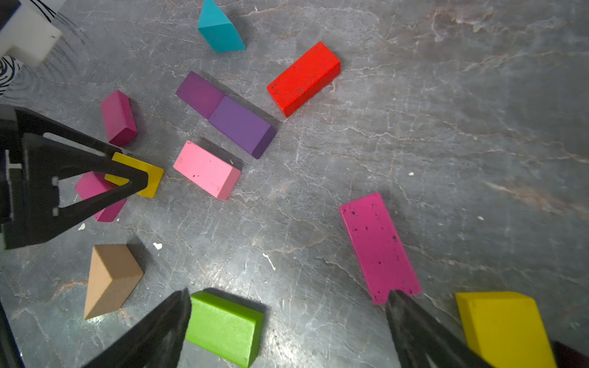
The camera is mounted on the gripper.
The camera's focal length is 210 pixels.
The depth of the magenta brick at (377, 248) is 13.1 centimeters.
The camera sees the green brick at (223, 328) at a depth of 15.1 centimeters.
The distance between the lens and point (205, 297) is 16.5 centimeters.
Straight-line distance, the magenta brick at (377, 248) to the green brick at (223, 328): 12.2 centimeters.
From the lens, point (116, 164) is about 16.8 centimeters away.
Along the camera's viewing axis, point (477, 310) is 11.1 centimeters out.
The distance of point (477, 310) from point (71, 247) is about 37.1 centimeters.
